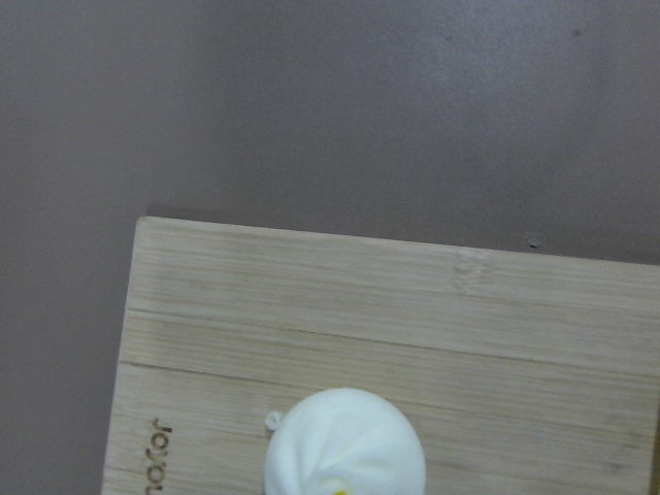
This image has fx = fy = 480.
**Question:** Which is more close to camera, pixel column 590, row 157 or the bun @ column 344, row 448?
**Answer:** the bun @ column 344, row 448

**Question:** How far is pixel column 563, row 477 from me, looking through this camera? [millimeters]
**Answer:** 182 mm

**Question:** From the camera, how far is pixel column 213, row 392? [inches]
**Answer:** 7.9 in

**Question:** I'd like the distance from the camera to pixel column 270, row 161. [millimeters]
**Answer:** 222 mm

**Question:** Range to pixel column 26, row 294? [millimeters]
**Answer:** 232 mm

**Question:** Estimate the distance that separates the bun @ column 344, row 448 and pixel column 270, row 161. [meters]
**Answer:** 0.128 m

